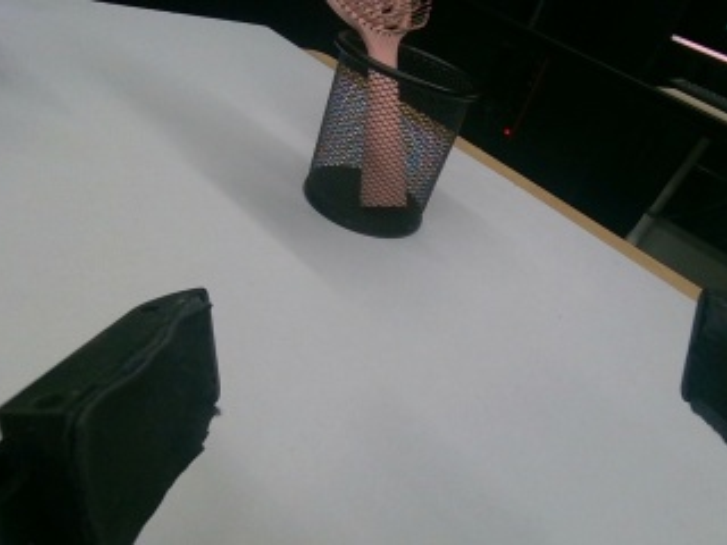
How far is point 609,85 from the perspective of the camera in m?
1.034

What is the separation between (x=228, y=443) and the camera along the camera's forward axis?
0.567 feet

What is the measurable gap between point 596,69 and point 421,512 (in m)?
1.136

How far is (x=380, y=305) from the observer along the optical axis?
258mm

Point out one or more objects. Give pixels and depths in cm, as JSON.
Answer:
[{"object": "brush handle", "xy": [382, 126], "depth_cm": 27.4}]

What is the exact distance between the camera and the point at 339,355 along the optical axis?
0.726 ft

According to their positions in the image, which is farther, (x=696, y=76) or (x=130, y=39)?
(x=696, y=76)

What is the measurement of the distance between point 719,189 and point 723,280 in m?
0.286

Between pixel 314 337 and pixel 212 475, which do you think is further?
pixel 314 337

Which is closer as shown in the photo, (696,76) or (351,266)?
(351,266)

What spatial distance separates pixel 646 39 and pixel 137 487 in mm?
1663

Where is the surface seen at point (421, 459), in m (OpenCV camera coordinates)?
(0.023, 0.072, 0.189)

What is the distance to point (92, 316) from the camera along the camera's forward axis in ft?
0.656

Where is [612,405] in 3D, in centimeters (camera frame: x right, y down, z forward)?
(13.0, 6.9, 24.6)

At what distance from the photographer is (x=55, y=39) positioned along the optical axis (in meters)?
0.399

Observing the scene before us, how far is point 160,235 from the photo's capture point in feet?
0.824

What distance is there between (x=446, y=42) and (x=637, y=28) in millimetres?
577

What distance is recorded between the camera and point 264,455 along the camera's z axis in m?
0.173
